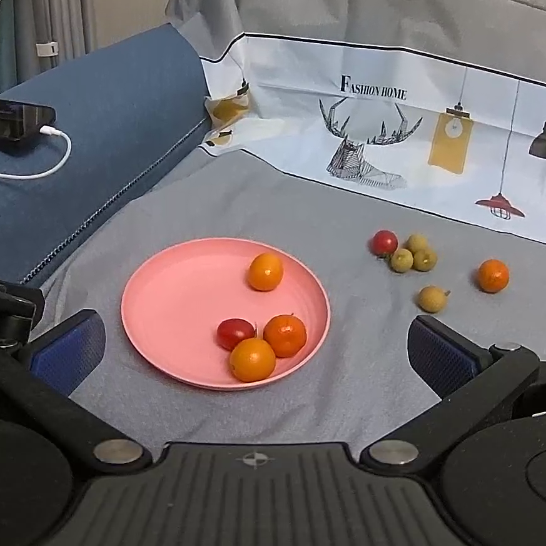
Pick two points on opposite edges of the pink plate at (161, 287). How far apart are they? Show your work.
Physical size ~ 19.7 cm
Opposite edges: (120, 314), (330, 314)
Size in the image = 330 - 120 = 210 px
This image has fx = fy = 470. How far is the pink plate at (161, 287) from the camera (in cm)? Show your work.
Depth = focal length * physical size / size in the image = 470 * 19.7 / 210 = 44.1 cm
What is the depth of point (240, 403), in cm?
36.8
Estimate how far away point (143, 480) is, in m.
0.051
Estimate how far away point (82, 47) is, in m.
1.096
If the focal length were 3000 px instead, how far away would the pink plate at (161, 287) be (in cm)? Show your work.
Depth = focal length * physical size / size in the image = 3000 * 19.7 / 210 = 281.4 cm
